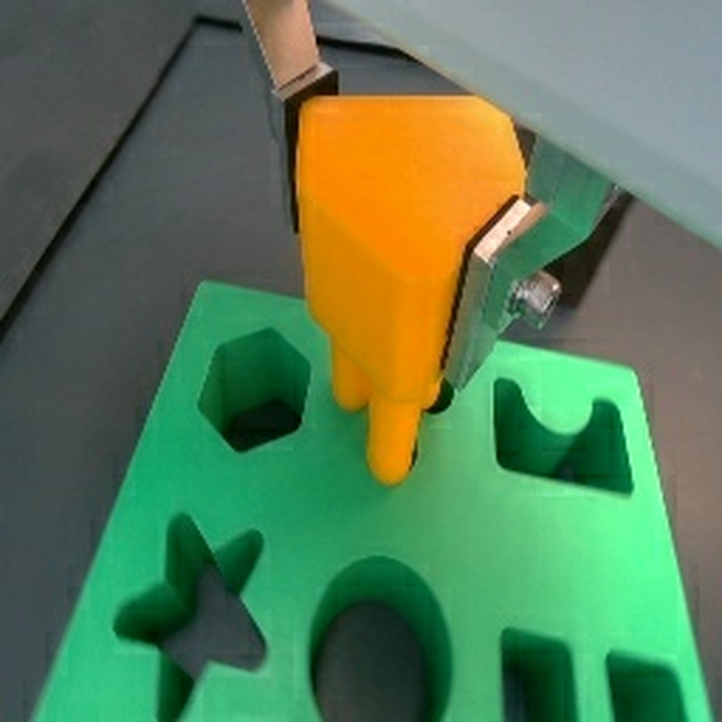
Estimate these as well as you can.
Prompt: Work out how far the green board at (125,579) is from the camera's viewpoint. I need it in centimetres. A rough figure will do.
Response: 16cm

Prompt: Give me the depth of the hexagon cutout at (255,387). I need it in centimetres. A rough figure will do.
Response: 24cm

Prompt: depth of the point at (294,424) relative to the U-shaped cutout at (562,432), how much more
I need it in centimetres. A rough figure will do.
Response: 5cm

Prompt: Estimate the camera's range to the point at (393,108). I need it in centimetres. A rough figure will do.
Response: 13cm

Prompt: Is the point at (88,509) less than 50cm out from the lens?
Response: Yep

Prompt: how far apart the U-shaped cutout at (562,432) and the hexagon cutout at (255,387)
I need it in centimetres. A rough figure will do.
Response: 16cm

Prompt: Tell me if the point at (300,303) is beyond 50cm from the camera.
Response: Nope

